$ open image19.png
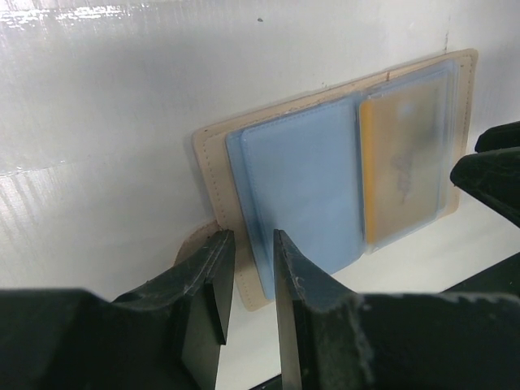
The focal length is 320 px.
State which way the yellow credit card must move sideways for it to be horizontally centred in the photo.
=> left
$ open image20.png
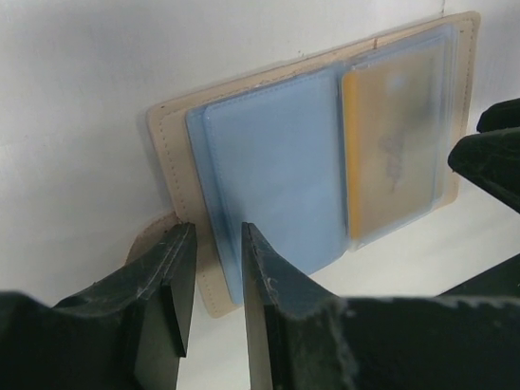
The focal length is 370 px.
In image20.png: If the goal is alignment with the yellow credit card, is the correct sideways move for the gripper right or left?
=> right
